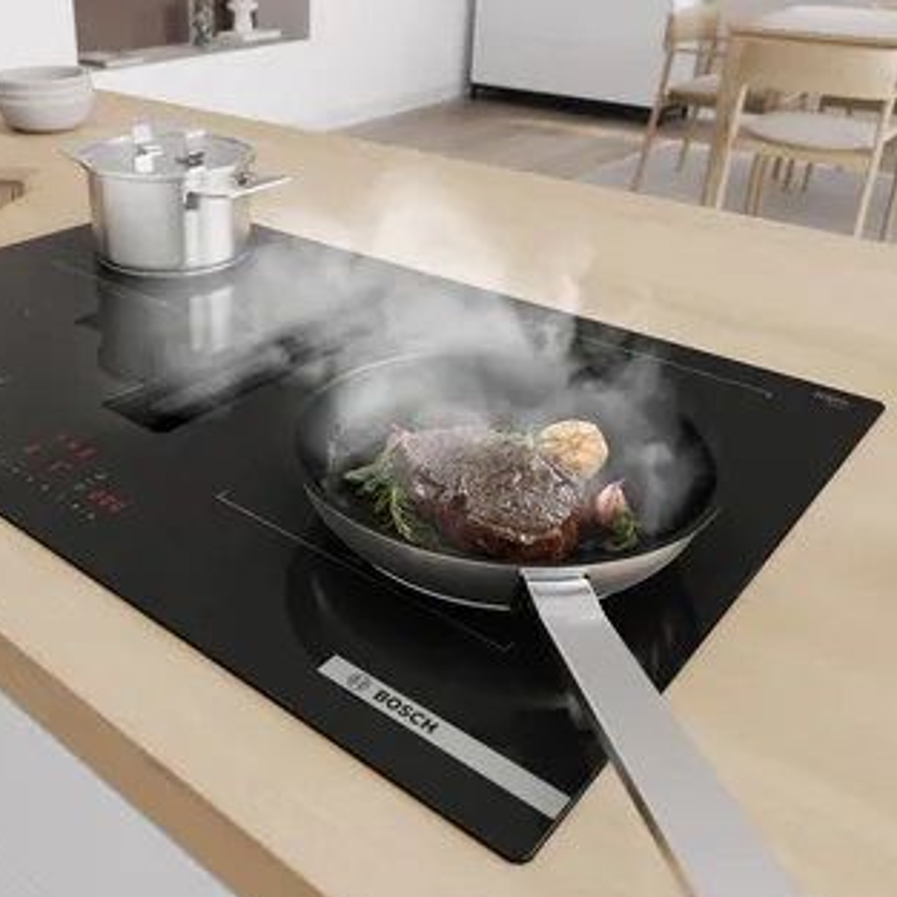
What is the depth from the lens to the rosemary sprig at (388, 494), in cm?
65.4
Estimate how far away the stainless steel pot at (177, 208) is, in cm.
110.1
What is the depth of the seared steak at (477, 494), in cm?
61.0
